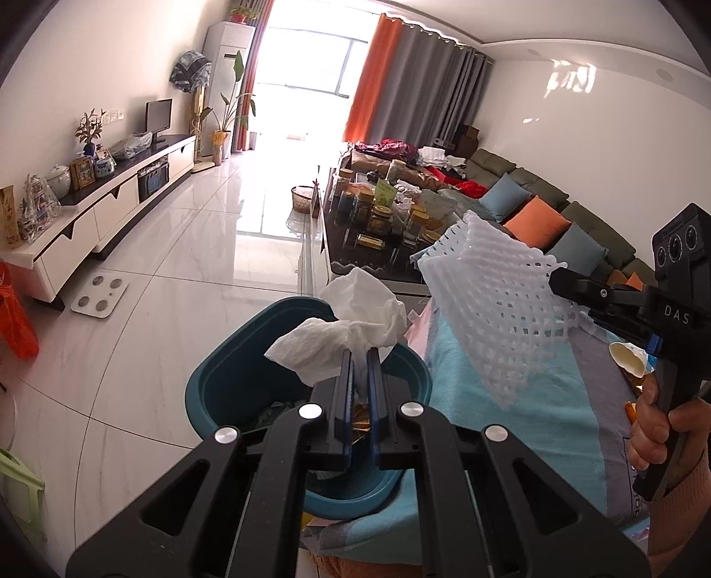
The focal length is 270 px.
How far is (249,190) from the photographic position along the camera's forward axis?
7.144 ft

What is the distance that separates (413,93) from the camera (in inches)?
113.49

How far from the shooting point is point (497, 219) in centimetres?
201.9

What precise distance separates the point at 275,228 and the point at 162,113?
5.306ft

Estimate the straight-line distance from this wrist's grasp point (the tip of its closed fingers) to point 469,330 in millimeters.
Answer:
66

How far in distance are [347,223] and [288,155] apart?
2805mm

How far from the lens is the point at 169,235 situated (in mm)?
1391

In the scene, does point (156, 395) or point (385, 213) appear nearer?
point (156, 395)

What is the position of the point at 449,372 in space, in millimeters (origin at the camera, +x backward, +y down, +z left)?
(-245, 83, -87)

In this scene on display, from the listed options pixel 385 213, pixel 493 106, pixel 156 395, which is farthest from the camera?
pixel 493 106

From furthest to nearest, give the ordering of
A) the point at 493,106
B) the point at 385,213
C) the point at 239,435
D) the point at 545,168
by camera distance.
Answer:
the point at 493,106 > the point at 545,168 > the point at 385,213 > the point at 239,435

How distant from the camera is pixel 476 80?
9.104 feet

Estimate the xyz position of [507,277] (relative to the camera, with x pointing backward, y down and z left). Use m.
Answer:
(-0.152, -0.006, -0.092)

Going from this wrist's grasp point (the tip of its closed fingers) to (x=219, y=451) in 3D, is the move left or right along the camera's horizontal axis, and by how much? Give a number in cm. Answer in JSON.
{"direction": "left", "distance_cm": 3.5}

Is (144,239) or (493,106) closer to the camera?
(144,239)

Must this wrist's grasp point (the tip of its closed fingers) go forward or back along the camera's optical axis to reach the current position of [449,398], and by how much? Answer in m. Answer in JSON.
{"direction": "forward", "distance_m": 0.087}

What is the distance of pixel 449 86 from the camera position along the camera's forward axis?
9.295ft

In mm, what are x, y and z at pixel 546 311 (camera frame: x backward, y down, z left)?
(-150, 17, -123)

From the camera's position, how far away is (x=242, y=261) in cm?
140.8

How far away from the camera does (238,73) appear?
208.0cm

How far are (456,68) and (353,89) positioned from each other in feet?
4.779

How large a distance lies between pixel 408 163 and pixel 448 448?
9.565ft

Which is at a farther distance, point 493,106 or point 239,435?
point 493,106

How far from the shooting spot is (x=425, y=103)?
9.807 feet

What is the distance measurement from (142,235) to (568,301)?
1.936m

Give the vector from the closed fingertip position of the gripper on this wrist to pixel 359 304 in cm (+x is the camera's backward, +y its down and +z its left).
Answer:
(-1.1, -2.5, 0.0)

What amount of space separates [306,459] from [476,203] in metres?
2.493
